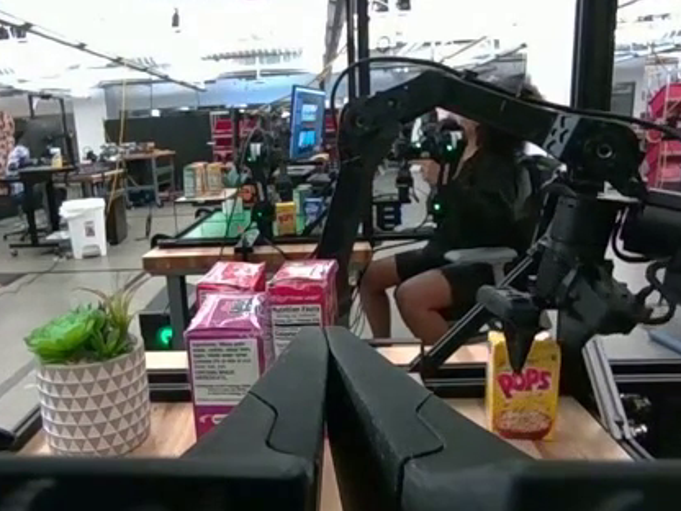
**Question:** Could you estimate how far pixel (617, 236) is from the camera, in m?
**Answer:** ~0.56 m

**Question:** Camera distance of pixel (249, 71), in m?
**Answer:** ~5.28 m

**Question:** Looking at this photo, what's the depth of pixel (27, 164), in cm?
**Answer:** ~515 cm

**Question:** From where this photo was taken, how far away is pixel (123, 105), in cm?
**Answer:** ~525 cm

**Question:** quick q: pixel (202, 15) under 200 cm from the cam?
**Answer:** no

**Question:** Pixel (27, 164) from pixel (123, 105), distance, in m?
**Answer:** ~1.18 m

